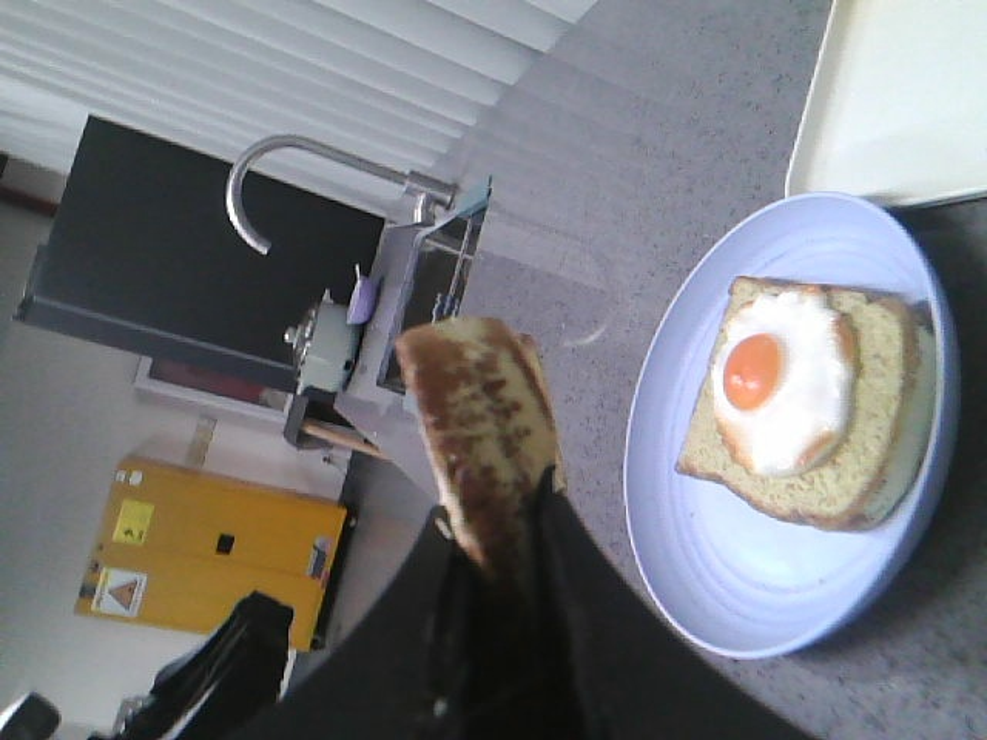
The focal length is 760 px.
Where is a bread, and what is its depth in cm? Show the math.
Pixel: (471, 373)
Opposite edges: (455, 318), (530, 571)
Size in the image = sqrt((530 - 455)**2 + (571 - 318)**2) = 264 px
Real size ~ 3.7 cm
Depth = focal length * real size / size in the image = 760 * 3.7 / 264 = 10.7 cm
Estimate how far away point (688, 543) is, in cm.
41.5
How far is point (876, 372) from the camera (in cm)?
30.2
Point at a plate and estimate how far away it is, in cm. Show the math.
Pixel: (748, 585)
Opposite edges: (734, 657), (850, 197)
Size in the image = sqrt((850 - 734)**2 + (657 - 197)**2) = 474 px
Real size ~ 20.9 cm
Depth = focal length * real size / size in the image = 760 * 20.9 / 474 = 33.5 cm
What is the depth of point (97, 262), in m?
2.07
